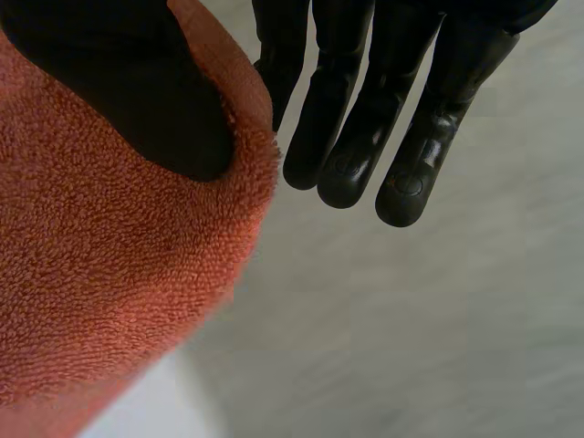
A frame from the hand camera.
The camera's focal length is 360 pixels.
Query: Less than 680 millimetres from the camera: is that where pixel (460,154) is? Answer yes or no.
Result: Yes.
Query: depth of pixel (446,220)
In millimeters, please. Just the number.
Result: 524
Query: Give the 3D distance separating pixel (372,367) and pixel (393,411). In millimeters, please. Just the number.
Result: 75
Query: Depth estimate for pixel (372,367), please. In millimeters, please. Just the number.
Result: 559
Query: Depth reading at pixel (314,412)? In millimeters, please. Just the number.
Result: 580
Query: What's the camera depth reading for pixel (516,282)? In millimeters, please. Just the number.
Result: 507
